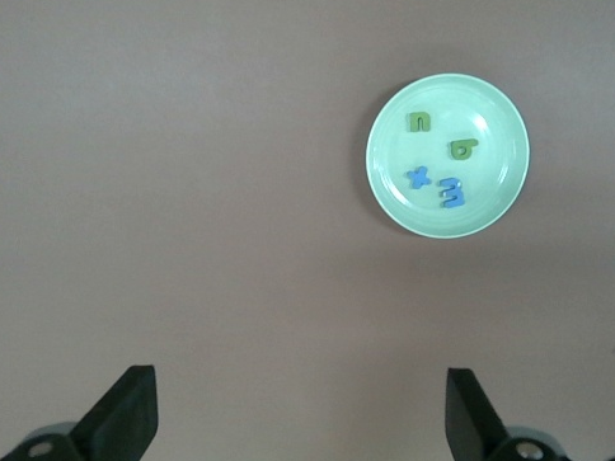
The distance from the camera to pixel x=88, y=320 comes out to 672 millimeters.
The distance from the camera to pixel x=297, y=431 comes out to 699 millimeters.
The distance from the camera to pixel x=591, y=6 comes out to 570 millimeters.
The distance from the camera to pixel x=318, y=437 comes out to 700 millimeters.
The distance from the camera to pixel x=175, y=372 comes out to 685 millimeters.
